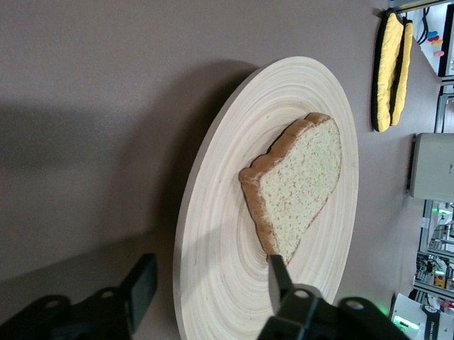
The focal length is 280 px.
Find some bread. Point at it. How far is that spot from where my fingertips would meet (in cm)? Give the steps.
Where the fingertips would meet: at (212, 276), depth ≈ 16.4 cm
Bread: at (291, 180), depth ≈ 25.4 cm
Forward = object depth − fingertip depth = 25.4 − 16.4 = 9.0 cm
Right of the fingertips ≈ 6.7 cm
Down from the fingertips ≈ -5.5 cm
Total distance = √(forward² + right² + down²) = √(9.0² + 6.7² + (-5.5)²) = 12.5 cm
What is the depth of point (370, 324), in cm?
9.3
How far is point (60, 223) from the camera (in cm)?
14.3
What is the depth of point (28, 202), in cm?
13.1
